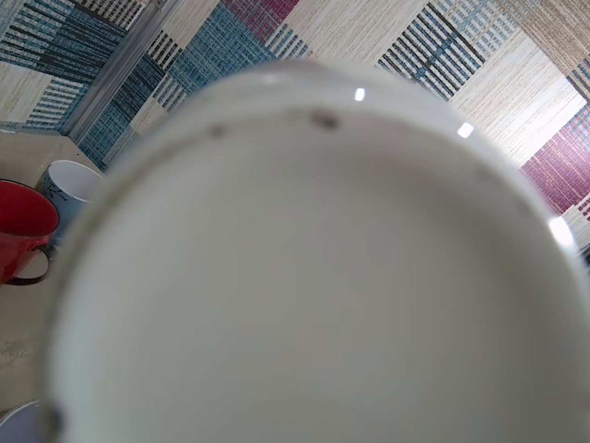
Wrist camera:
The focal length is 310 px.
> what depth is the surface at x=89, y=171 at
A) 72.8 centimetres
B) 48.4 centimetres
B
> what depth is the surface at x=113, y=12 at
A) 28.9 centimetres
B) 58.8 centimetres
B
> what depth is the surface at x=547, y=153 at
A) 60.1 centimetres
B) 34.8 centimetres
A
